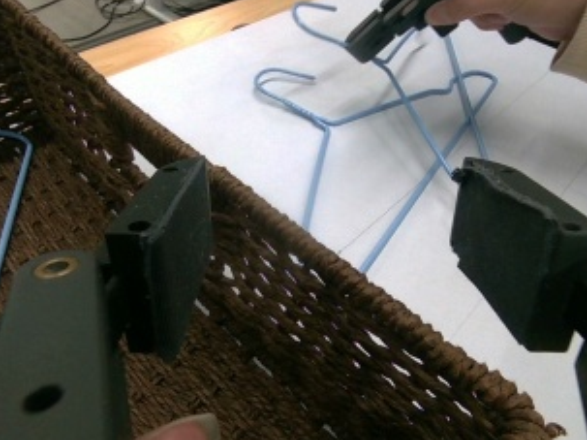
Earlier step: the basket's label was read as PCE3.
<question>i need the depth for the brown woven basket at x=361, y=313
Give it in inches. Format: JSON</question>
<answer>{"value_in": 5.7}</answer>
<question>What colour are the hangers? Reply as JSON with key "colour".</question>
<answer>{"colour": "blue"}</answer>
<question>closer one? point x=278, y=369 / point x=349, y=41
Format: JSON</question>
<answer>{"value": "point x=278, y=369"}</answer>
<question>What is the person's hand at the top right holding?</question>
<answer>A black gripper tool</answer>
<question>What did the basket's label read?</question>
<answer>PCE3</answer>
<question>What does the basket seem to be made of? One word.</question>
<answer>Wicker</answer>
